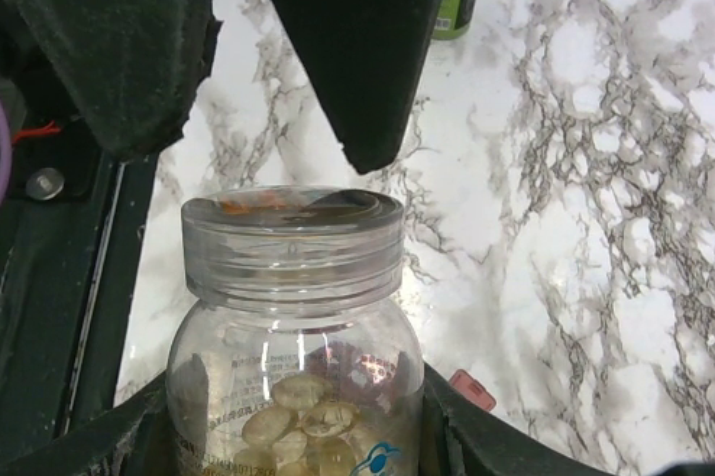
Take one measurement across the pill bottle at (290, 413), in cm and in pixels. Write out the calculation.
Physical span ~ 4.5 cm
Endpoints: (171, 413), (420, 413)
Span in pixels = 420 - 171 = 249 px
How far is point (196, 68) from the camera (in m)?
0.06
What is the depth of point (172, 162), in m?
0.46
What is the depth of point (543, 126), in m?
0.46
